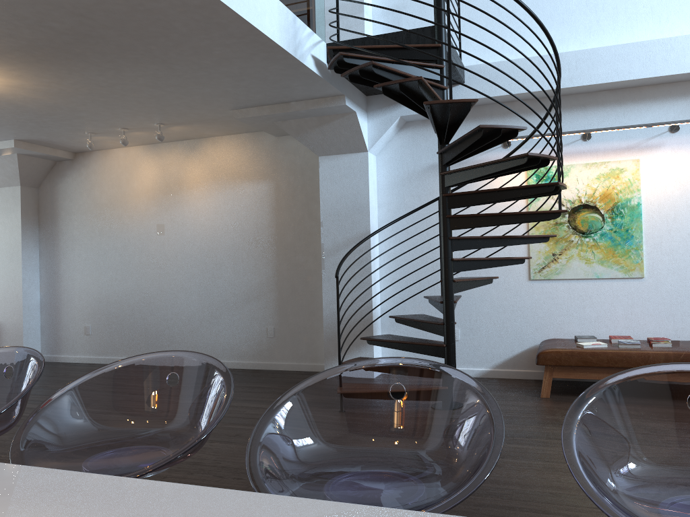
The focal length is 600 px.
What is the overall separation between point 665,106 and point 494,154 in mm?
1699

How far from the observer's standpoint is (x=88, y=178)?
846 cm

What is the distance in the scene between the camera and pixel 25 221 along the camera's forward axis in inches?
338

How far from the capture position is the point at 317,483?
1.25m

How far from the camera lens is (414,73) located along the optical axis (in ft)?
16.8

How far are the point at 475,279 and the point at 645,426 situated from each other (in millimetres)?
4325

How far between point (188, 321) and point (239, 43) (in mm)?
4300

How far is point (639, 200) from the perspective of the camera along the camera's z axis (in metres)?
6.02

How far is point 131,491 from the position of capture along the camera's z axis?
1037 millimetres

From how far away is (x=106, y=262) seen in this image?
8339 mm

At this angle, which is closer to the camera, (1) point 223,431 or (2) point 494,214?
(1) point 223,431

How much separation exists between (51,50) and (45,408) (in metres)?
3.98

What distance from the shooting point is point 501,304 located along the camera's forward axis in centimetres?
649

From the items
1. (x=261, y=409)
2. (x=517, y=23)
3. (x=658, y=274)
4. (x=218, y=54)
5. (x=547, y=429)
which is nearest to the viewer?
(x=547, y=429)

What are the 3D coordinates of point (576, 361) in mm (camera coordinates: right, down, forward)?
(2080, 929, 5369)

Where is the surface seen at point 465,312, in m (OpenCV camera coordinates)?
(1.34, 0.59, 6.62)

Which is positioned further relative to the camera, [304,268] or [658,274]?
[304,268]

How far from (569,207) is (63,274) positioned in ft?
22.6

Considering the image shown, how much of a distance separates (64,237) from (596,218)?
707 cm

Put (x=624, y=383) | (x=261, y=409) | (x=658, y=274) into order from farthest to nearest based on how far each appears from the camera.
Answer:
(x=658, y=274) > (x=261, y=409) > (x=624, y=383)

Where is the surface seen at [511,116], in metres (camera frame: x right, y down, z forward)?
(1.80, -1.54, 6.47)

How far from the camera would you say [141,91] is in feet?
18.9

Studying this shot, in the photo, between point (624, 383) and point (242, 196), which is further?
point (242, 196)
